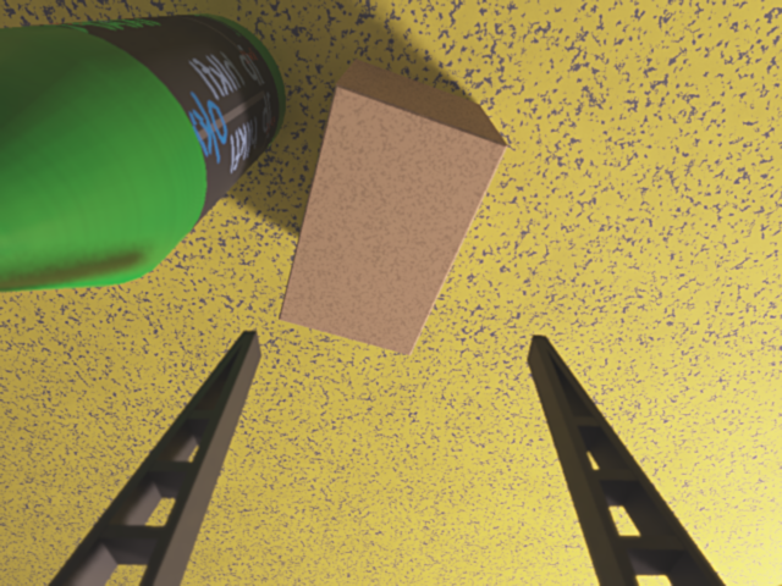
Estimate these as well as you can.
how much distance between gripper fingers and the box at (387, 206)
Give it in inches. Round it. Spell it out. three inches
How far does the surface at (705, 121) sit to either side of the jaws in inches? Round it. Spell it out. right: six inches
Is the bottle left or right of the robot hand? left
